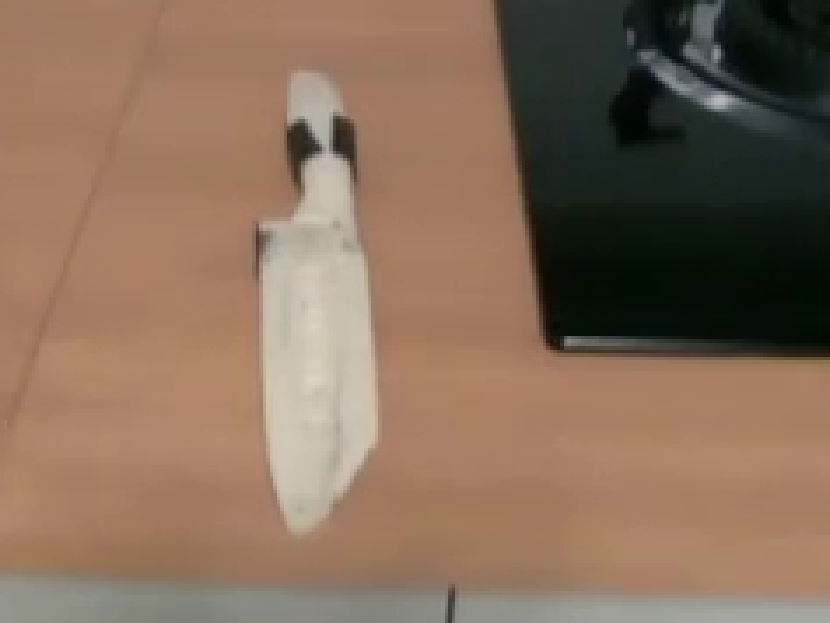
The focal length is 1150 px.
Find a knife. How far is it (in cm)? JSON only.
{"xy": [316, 306], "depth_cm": 44.3}
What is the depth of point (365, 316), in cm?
44.0
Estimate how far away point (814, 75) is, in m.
0.589
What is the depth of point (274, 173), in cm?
53.6
